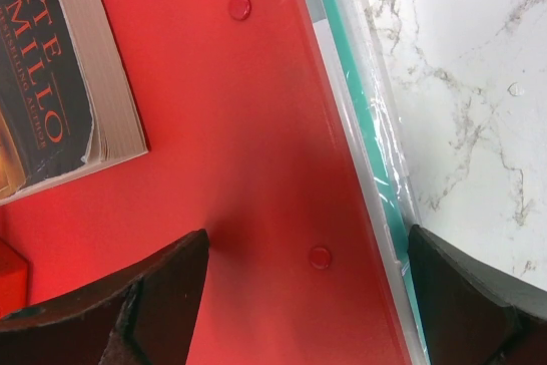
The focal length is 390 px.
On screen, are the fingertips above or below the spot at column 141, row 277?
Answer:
In the image, the fingertips are above the spot at column 141, row 277.
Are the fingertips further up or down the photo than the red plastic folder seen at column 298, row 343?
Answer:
The fingertips are further up in the photo.
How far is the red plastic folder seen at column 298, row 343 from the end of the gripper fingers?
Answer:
I estimate 4.6 cm.
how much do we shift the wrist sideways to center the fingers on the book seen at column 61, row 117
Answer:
That's 9.5 cm to the left.
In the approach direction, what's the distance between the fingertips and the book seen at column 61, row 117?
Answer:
Still 3.7 cm.
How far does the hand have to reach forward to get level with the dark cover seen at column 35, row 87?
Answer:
Around 4.9 cm to go.
